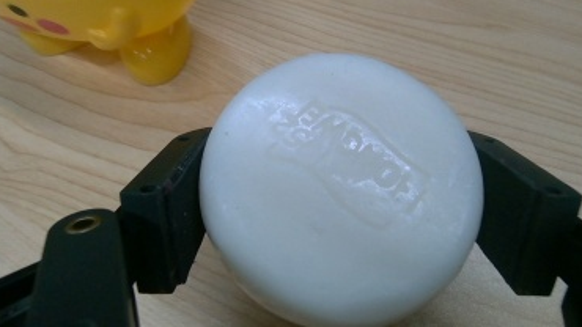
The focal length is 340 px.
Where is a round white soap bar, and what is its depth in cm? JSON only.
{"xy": [342, 176], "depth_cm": 7.1}
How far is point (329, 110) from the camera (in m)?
0.076
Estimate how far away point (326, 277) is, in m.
0.065
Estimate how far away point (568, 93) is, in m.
0.154
